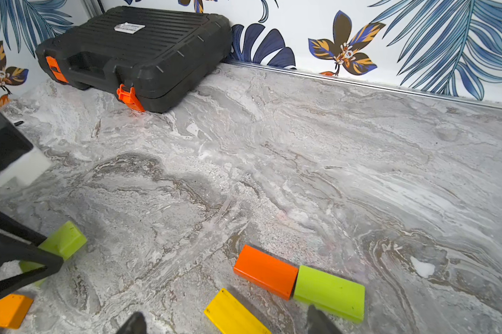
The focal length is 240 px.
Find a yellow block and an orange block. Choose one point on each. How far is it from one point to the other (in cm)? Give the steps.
Yellow block: at (238, 326), depth ≈ 21.5 cm
Orange block: at (265, 270), depth ≈ 24.1 cm
Difference in the image plane ≈ 4.8 cm
Depth difference = 24.1 - 21.5 = 2.6 cm
Total distance = √(difference in the image plane² + depth difference²) = √(4.8² + 2.6²) = 5.5 cm
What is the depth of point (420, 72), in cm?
43.8
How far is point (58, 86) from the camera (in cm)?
56.8
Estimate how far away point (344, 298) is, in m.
0.22
